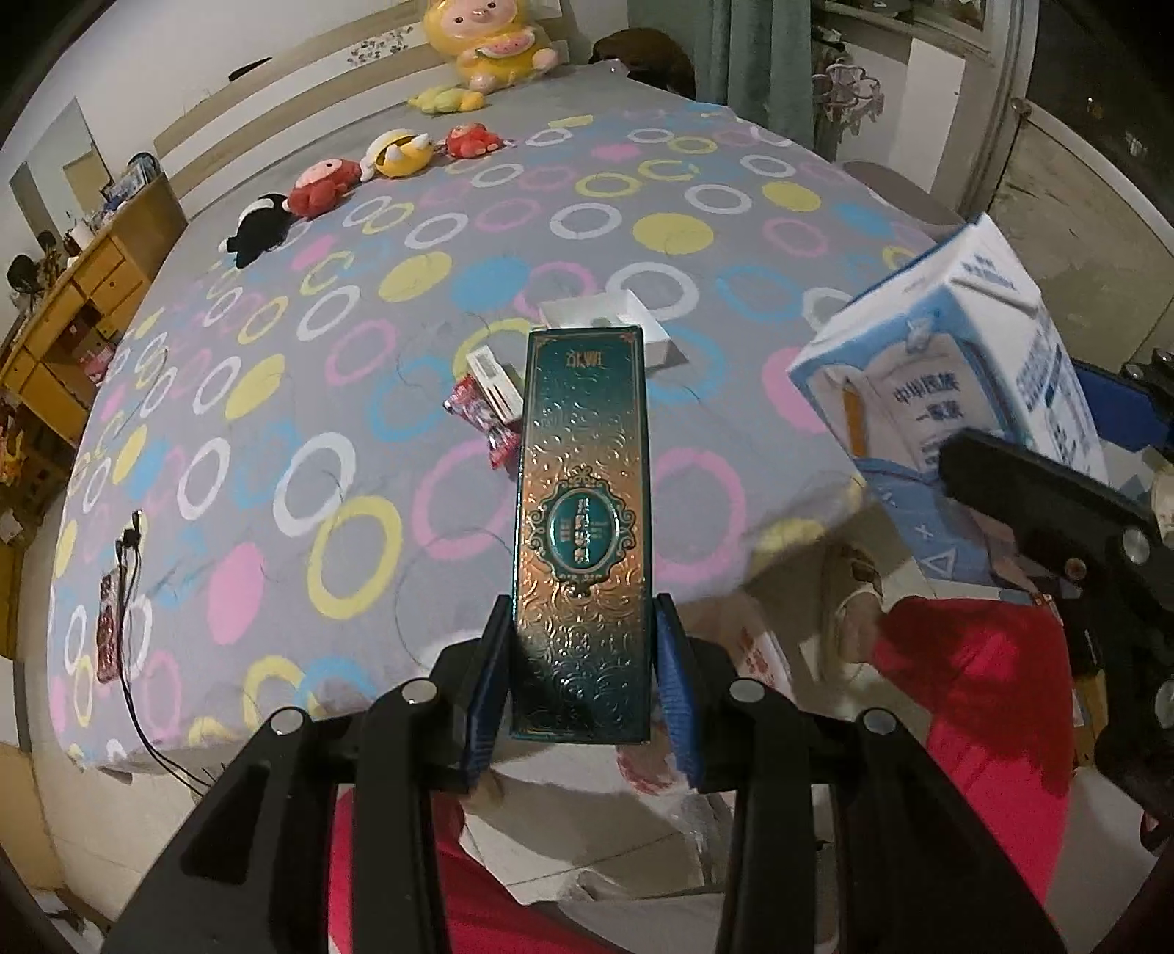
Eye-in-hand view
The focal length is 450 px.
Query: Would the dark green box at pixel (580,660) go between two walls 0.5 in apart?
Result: No.
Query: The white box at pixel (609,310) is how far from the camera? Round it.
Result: 45 cm.
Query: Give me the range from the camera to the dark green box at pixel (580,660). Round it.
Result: 11 cm.
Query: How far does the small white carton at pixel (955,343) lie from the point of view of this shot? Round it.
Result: 6 cm.
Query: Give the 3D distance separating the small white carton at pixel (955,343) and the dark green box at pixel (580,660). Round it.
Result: 11 cm.
